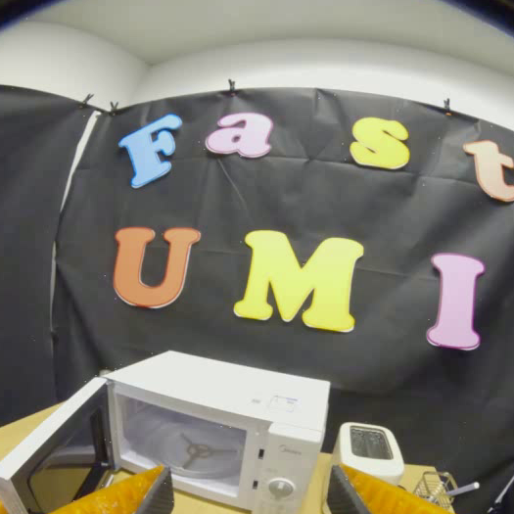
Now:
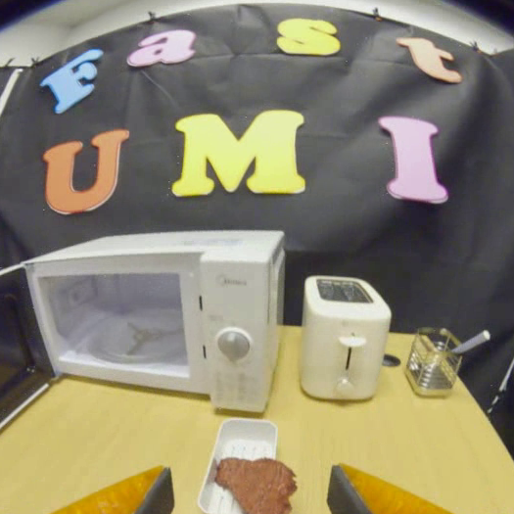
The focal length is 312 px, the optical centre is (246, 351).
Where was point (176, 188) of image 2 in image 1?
[238, 308]
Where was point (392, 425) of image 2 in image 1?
out of view
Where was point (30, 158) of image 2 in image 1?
[102, 231]
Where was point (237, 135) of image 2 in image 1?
[300, 262]
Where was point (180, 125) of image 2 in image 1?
[249, 239]
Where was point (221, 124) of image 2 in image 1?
[287, 246]
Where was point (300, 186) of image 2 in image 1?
[349, 325]
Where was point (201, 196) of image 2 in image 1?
[259, 320]
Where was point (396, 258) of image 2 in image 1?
[421, 399]
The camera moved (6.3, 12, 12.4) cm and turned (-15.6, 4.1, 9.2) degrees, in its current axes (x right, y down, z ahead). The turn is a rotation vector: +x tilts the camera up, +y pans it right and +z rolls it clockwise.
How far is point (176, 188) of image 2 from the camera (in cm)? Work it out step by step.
In image 1: (238, 308)
Lens distortion: too large to triangulate
Depth by eye ~ 76.3 cm
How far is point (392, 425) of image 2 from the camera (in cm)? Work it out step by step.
In image 1: out of view, so can't triangulate
Depth by eye ~ 42.6 cm
